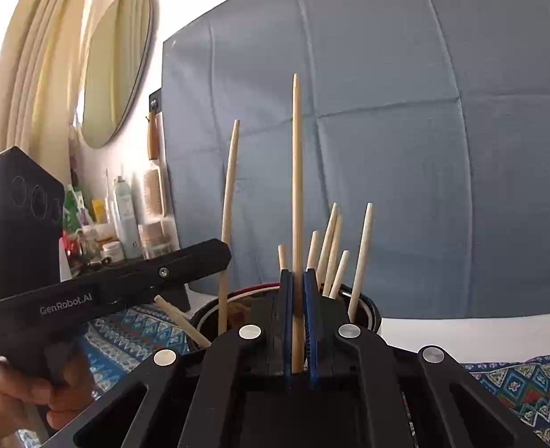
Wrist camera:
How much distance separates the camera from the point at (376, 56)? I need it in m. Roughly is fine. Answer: 0.31m
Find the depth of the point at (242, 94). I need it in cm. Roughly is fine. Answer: 44cm
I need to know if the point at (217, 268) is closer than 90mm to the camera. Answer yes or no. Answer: no
